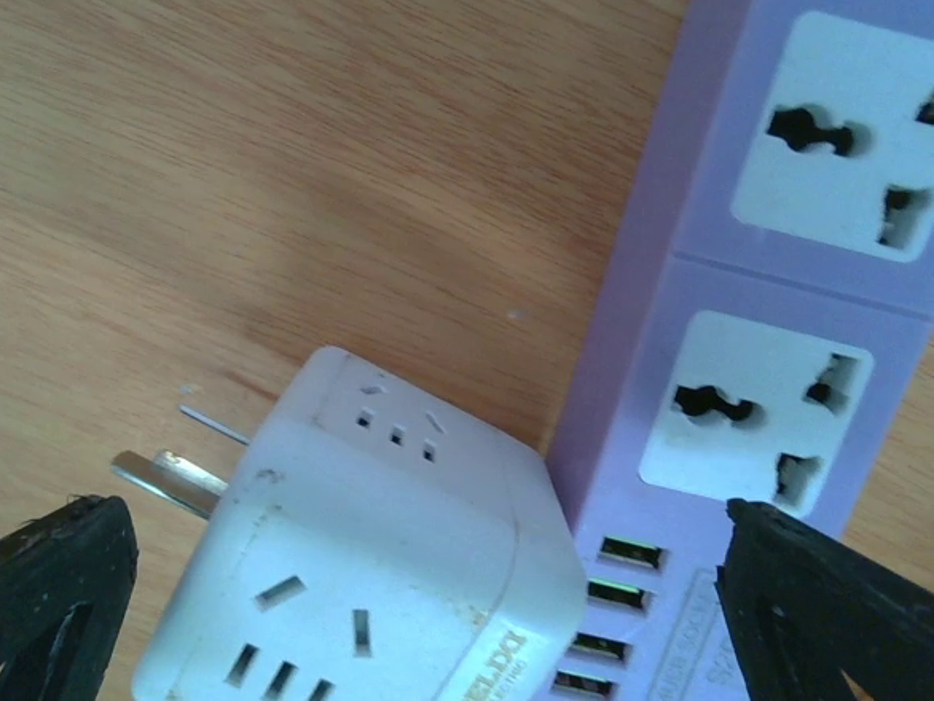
Operator: If this image were split down the middle into two tiles, which tile would lack the purple strip near 775,335, right or left?
Robot: left
Operator: Sweeping the gripper from the image's right edge toward its left edge, which object does it meet first, the white cube adapter near 376,574 or the lilac power strip near 807,335?
Robot: the lilac power strip
Operator: Would a coin placed midway between the lilac power strip near 807,335 and the white cube adapter near 376,574 be on the right of the white cube adapter near 376,574 in the photo?
Robot: yes
